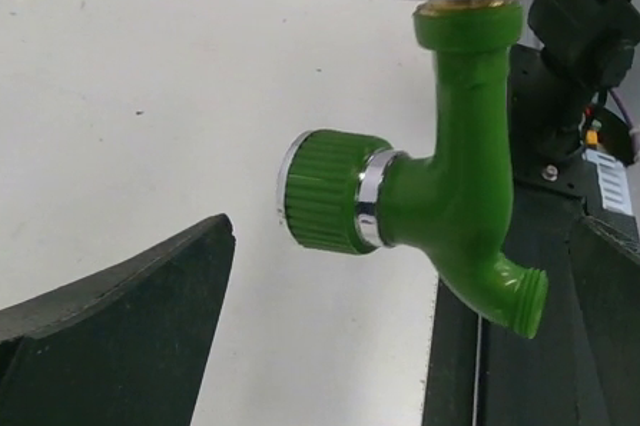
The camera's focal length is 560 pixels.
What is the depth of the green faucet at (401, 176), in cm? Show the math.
True size ≈ 6.8 cm
Opposite edges: (279, 188), (510, 166)
Apparent size = sqrt((510 - 279)^2 + (188 - 166)^2) = 232 px
Distance = focal length * true size / apparent size = 560 * 6.8 / 232 = 16.4 cm
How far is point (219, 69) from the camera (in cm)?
47.8
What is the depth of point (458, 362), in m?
0.36
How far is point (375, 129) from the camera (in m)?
0.48
